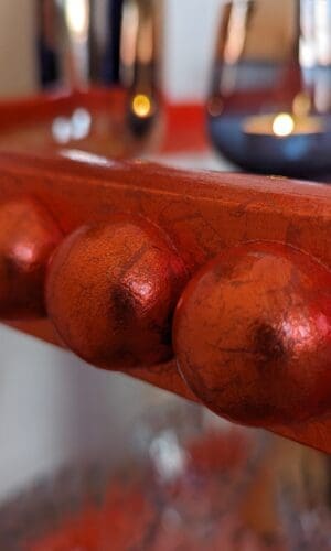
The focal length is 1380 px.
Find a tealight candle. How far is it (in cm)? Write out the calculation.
Position in the image: (283, 125)
Endpoints: (243, 125), (322, 125)
Apparent size = 322 - 243 = 79 px
True size: about 3.6 cm
Distance from the camera = focal length * true size / apparent size = 1380 * 3.6 / 79 = 62.9 cm
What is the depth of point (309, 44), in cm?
63.2
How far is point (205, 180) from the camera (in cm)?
45.8
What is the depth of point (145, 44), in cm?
71.3
